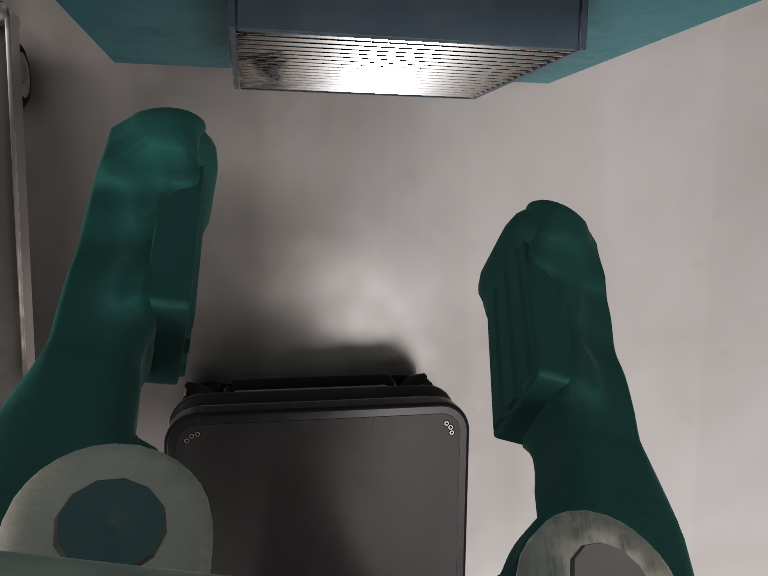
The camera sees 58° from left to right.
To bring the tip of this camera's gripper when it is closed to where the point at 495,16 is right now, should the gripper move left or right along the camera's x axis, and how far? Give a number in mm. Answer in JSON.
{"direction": "right", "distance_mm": 103}

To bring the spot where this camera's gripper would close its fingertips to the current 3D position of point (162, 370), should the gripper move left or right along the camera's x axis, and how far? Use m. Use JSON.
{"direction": "left", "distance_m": 0.025}

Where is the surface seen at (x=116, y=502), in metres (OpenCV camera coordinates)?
(-0.024, 0.019, 0.063)

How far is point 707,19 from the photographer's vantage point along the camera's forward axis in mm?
715

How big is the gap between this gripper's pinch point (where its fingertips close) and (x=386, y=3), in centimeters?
52.7

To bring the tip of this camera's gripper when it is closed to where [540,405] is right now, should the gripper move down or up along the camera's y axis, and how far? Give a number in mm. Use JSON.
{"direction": "down", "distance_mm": 30}

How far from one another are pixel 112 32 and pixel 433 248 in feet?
1.92

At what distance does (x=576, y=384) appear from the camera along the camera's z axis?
0.10 meters

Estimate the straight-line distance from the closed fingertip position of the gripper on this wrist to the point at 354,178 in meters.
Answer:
1.02

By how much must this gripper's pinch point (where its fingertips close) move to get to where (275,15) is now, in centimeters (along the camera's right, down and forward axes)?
(-8.6, -21.3, 45.8)

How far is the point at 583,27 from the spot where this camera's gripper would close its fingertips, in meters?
0.59

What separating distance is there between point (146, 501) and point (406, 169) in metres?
1.10

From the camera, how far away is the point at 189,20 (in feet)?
2.44

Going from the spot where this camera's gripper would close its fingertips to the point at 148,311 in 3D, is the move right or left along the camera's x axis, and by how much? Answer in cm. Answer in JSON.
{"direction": "left", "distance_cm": 2.4}

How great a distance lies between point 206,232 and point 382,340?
335mm

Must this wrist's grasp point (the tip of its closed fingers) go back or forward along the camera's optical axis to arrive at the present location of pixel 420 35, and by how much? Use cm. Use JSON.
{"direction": "forward", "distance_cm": 48.3}

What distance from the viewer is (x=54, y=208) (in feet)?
3.44

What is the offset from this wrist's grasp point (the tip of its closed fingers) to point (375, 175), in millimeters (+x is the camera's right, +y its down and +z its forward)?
(-9, -170, 1013)

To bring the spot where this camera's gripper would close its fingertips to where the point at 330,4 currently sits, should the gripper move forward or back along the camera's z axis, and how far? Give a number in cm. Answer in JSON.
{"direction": "forward", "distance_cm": 46.5}

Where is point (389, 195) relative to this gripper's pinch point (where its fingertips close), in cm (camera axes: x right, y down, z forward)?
(1.3, -13.8, 102.1)
